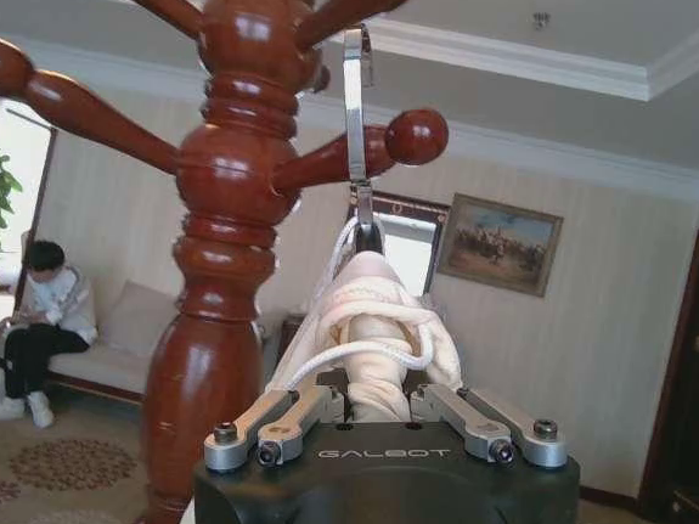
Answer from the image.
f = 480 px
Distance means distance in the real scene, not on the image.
Operator: The spot at pixel (486, 326) is how far from the spot at pixel (626, 393)? Tell me briefly.
Robot: Around 1.12 m.
Operator: What is the distance between the wooden coat stand at (214, 252) and the spot at pixel (447, 184), measured point to point? Tell me briefly.
Robot: Roughly 3.38 m.
Operator: Estimate the true distance between the spot at pixel (444, 215) and the spot at pixel (116, 513). Tell me briefly.
Robot: Roughly 2.68 m.
Operator: So how far away from us is the wooden coat stand at (214, 252) in this picture? Tell me briefly.
Robot: Estimated at 0.31 m.
Operator: Camera-to-spot at pixel (608, 468) range? Tell me briefly.
Robot: About 3.46 m.
Operator: Estimate how far from the lens the spot at pixel (486, 326) is. Tell me briefly.
Robot: Approximately 3.52 m.
Operator: Does the spot at pixel (444, 215) or the spot at pixel (3, 292) sit farther from the camera? Answer in a sentence.
Robot: The more distant is the spot at pixel (3, 292).
Operator: Roughly how far is the spot at pixel (3, 292) from the spot at pixel (608, 468) in the actual scene? Answer in a sentence.
Robot: It comes to 5.71 m.
